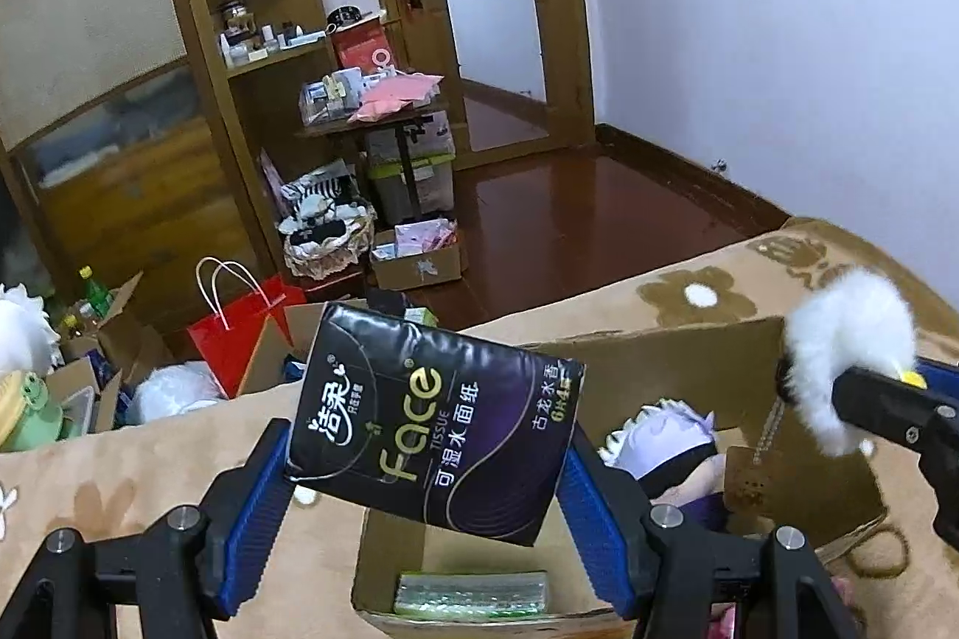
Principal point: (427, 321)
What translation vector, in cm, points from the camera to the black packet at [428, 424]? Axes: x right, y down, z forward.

0.1, 2.5, 9.8

